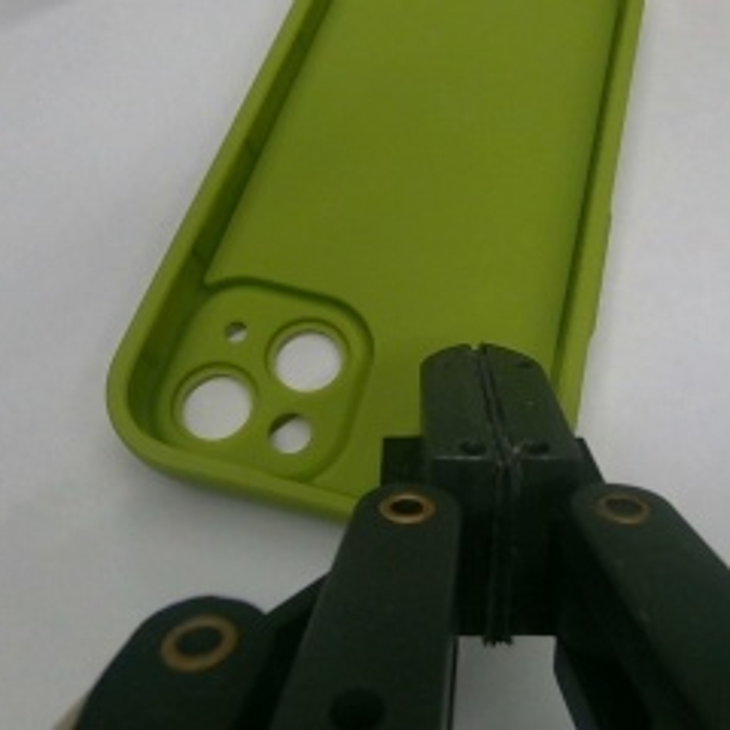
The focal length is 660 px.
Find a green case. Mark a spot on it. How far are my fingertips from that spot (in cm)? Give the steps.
Where the fingertips would meet: at (465, 407), depth ≈ 11.4 cm
Green case: at (390, 235), depth ≈ 13.5 cm
Forward = object depth - fingertip depth = 13.5 - 11.4 = 2.1 cm
Right of the fingertips ≈ -1.3 cm
Down from the fingertips ≈ -3.4 cm
Distance = sqrt(forward^2 + right^2 + down^2) = sqrt(2.1^2 + (-1.3)^2 + (-3.4)^2) = 4.2 cm
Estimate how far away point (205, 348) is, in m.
0.124
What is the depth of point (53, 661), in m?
0.102
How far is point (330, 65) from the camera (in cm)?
15.3
